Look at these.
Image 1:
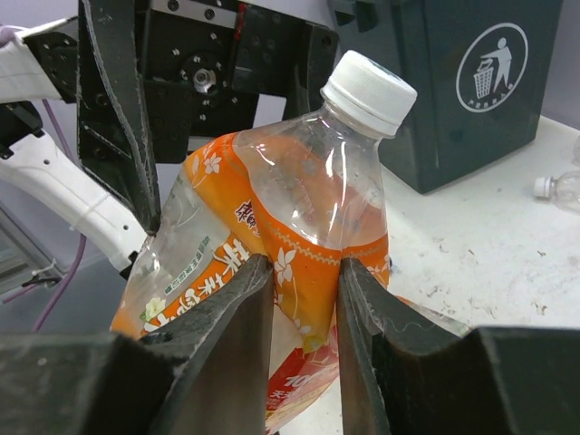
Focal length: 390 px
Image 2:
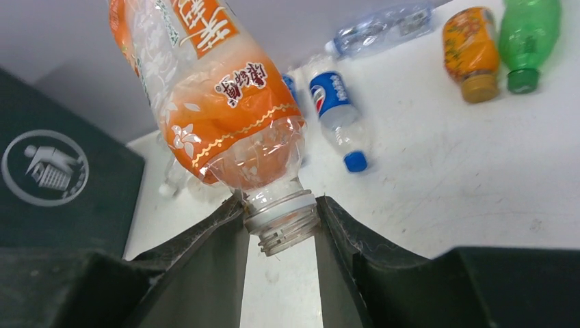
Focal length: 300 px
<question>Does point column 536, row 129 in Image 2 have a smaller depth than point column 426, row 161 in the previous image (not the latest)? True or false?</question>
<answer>True</answer>
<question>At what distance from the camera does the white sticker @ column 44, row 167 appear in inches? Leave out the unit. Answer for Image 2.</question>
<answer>19.8</answer>
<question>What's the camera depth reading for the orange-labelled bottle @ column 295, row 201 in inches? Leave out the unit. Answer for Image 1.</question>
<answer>5.6</answer>
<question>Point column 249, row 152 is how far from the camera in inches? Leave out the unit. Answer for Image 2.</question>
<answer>4.4</answer>
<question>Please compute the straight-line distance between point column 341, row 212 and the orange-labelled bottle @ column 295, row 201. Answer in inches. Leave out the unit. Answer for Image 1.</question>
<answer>0.7</answer>
